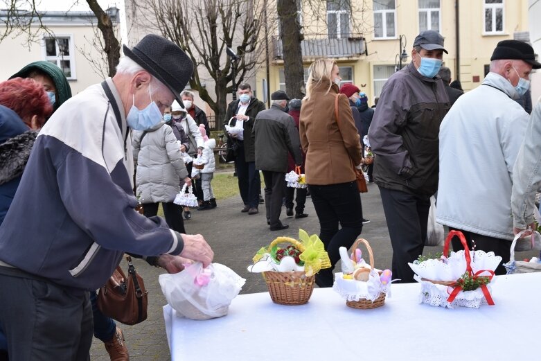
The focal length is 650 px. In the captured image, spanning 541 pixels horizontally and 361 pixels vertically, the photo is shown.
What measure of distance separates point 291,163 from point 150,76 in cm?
792

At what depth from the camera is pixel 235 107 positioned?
11703 mm

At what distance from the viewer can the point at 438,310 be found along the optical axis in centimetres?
303

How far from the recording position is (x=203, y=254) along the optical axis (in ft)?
9.25

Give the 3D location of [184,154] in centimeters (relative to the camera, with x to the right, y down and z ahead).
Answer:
(-137, -41, 1042)

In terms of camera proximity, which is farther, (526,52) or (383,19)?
(383,19)

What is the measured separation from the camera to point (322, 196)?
228 inches

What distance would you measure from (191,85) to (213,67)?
62.0 inches

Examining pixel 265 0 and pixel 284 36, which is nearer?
pixel 284 36

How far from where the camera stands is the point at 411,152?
4.92m

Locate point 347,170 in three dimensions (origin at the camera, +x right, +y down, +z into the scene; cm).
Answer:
(67, -8, 567)

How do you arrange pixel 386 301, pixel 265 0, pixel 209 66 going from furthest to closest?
pixel 209 66 → pixel 265 0 → pixel 386 301

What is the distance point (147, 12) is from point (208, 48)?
3.24 metres

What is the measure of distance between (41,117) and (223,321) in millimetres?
1524

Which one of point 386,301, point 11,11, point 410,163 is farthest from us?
point 11,11

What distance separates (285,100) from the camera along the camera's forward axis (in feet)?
32.6

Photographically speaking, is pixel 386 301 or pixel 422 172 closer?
pixel 386 301

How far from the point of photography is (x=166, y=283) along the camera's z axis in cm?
302

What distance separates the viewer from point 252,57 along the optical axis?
99.7 ft

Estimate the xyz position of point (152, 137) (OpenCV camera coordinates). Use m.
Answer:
(-1.39, -0.50, 7.66)

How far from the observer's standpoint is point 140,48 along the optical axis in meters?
2.67

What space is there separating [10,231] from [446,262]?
195 centimetres

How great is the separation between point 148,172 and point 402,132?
12.3 feet
